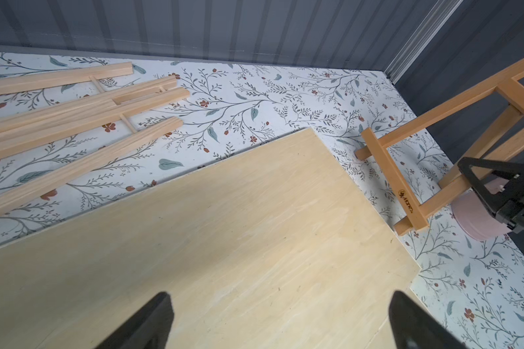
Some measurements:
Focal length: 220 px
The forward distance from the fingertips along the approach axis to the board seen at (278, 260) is 15.6 centimetres.
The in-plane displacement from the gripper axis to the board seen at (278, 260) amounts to 0.1 centimetres to the left and 14.0 centimetres down.
